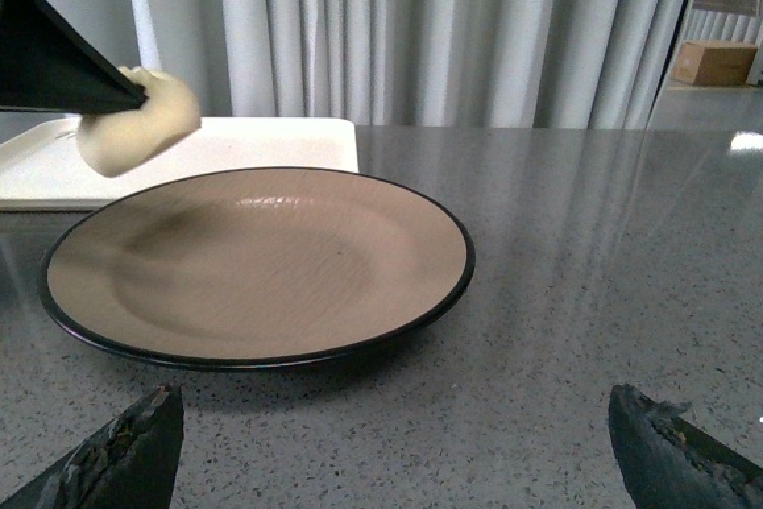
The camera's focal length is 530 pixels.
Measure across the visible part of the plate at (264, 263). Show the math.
Actual span ~ 20.9 cm
Edge pixels: (42, 269), (473, 269)
Span in pixels = 473 - 42 = 431 px
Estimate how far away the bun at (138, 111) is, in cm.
26.7
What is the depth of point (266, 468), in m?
0.212
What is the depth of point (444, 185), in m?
0.500
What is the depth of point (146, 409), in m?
0.086
